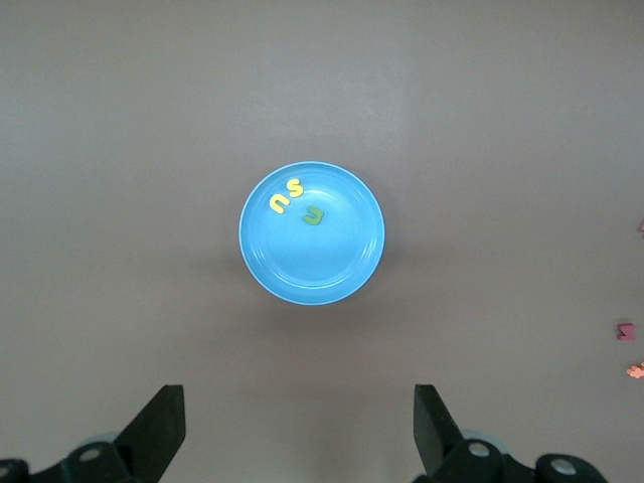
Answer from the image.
**Question:** Are the gripper fingertips closer than 0.7 metres to the blue plate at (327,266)? (Y/N)
**Answer:** Y

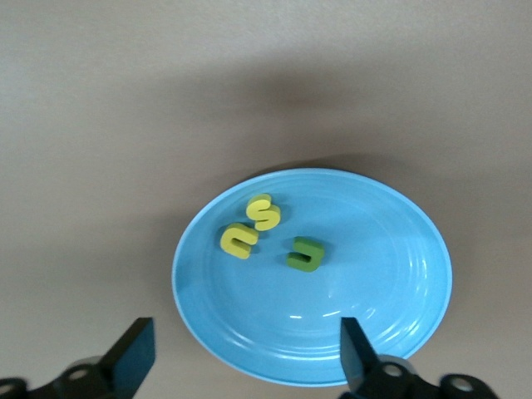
**Question:** Are the gripper fingertips closer than 0.25 metres to the blue plate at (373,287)? (Y/N)
**Answer:** Y

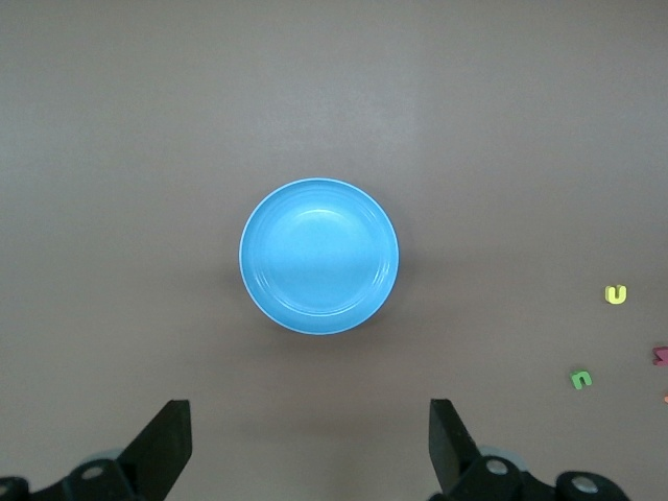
**Question:** Are the gripper fingertips closer than 0.8 metres to the blue plate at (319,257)? (Y/N)
**Answer:** Y

